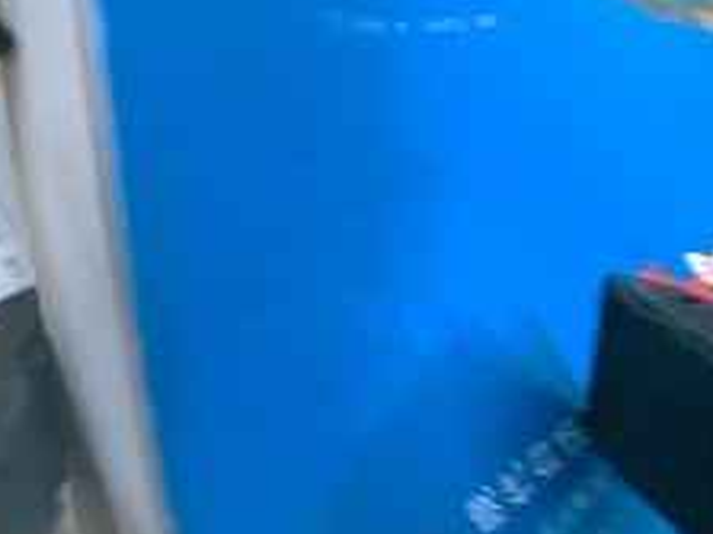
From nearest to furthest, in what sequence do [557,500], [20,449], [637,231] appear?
1. [20,449]
2. [557,500]
3. [637,231]

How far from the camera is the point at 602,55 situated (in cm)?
15.6

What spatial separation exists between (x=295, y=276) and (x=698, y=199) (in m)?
0.08

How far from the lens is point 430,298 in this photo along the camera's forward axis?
0.10 metres

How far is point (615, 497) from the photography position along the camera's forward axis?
3.49 inches

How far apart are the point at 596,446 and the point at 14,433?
0.227ft

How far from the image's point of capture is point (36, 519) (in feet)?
0.23

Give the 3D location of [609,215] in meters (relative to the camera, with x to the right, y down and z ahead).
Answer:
(0.041, -0.008, 0.121)

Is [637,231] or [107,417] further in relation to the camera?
[637,231]

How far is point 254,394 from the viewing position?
8.3cm

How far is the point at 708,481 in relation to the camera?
0.243 feet

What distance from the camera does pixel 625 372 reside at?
8.6 cm

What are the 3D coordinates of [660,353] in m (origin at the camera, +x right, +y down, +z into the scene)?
(0.033, 0.010, 0.081)

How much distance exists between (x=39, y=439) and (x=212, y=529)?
0.02 meters

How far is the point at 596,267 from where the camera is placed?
11.1 cm

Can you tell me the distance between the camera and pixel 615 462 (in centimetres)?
8.8

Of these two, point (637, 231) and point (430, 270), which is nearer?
point (430, 270)

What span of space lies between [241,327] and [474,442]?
0.03 metres

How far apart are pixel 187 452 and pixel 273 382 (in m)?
0.01

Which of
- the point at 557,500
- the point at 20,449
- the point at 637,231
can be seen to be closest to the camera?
the point at 20,449

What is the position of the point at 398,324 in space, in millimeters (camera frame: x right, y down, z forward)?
(5, 8, 93)

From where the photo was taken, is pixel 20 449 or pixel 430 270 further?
pixel 430 270
